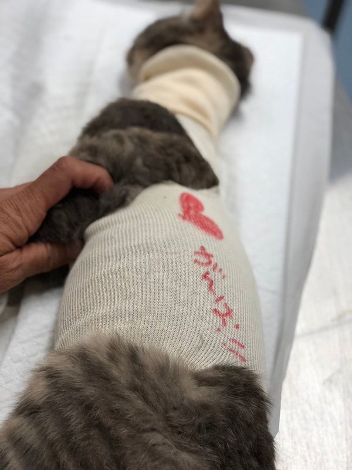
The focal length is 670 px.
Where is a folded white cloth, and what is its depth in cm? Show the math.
Pixel: (190, 85)
Edges: (143, 65), (234, 104)
Apparent size = √((234 - 143)² + (104 - 65)²) = 99 px
Physical size ≈ 8.9 cm
Depth = focal length × physical size / apparent size = 670 × 8.9 / 99 = 60.2 cm
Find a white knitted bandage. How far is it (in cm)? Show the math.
Pixel: (170, 248)
Edges: (163, 349), (191, 46)
Apparent size = √((191 - 163)² + (349 - 46)²) = 304 px
Physical size ≈ 19.8 cm
Depth = focal length × physical size / apparent size = 670 × 19.8 / 304 = 43.6 cm
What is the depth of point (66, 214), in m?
0.487
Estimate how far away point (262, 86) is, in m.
0.694
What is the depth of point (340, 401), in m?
0.529
